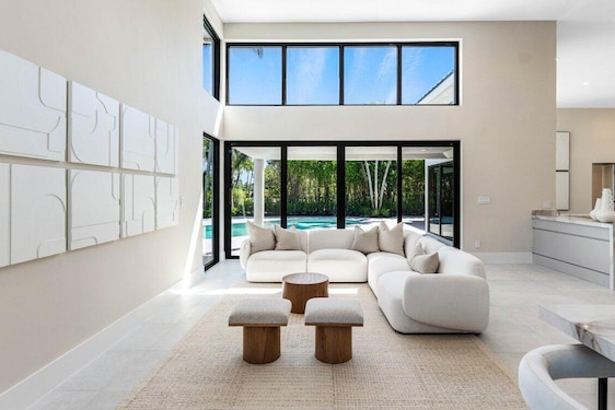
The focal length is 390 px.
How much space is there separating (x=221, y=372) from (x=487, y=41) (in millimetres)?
6948

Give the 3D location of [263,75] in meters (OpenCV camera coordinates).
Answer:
(-0.83, -2.42, 7.38)

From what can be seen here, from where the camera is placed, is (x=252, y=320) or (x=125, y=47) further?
(x=125, y=47)

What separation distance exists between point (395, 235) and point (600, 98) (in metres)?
8.89

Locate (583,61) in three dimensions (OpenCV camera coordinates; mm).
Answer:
(5827, -3022, 8093)

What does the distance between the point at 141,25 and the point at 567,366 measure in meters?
4.26

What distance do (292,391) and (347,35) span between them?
6.31 meters

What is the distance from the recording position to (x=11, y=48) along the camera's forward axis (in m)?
2.27

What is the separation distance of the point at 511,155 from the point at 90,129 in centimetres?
660

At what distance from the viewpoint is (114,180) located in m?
3.29

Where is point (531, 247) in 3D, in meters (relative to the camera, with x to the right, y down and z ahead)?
(4.02, 0.77, 6.96)

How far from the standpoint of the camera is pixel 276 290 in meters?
5.11

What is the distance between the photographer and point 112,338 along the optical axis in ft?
11.0

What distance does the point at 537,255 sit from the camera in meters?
6.80

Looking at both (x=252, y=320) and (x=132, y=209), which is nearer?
(x=252, y=320)

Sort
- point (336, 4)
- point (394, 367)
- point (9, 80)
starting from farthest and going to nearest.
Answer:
point (336, 4) > point (394, 367) > point (9, 80)

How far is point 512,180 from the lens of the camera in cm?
694

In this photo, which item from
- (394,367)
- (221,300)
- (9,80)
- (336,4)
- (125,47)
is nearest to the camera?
(9,80)

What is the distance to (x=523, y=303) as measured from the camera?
14.6ft

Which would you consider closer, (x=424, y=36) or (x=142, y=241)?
(x=142, y=241)

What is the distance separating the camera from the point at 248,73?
7399 millimetres

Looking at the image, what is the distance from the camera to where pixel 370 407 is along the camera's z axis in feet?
7.64

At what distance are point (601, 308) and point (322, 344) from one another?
6.42 ft
